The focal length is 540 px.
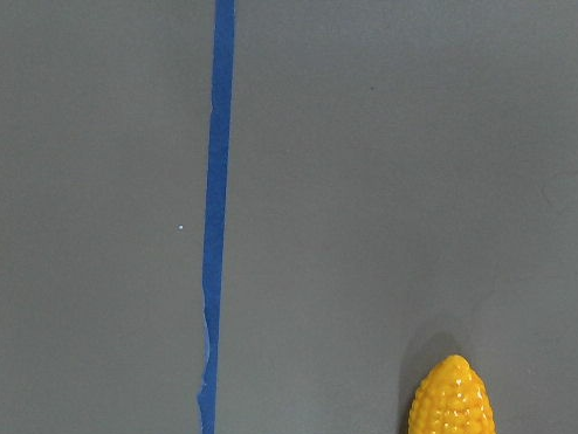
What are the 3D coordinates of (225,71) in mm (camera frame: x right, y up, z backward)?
(-31, 70, -260)

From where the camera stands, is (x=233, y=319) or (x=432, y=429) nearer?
(x=432, y=429)

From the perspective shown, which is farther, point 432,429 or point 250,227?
point 250,227

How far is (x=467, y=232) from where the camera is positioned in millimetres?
258

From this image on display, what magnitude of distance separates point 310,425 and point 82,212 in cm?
15.9

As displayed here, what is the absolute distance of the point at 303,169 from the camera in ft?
0.858

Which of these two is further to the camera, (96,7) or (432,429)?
(96,7)

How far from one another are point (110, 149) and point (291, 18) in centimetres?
10.9

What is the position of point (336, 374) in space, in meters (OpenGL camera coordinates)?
(0.024, -0.080, -0.272)

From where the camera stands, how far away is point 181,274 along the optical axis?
27.3 cm

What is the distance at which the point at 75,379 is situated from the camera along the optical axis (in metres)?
0.284

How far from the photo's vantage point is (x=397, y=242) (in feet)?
0.858

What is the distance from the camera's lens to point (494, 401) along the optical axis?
266mm

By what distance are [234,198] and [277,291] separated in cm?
5.1

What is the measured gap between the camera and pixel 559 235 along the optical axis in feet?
0.835

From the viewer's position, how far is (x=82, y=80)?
26.6cm

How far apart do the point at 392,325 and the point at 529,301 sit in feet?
0.219

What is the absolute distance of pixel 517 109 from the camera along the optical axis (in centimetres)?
25.0

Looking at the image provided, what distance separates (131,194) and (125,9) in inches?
3.50

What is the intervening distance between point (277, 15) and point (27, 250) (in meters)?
0.173

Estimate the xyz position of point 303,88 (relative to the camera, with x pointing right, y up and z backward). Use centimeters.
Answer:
(0.7, 6.1, -25.7)
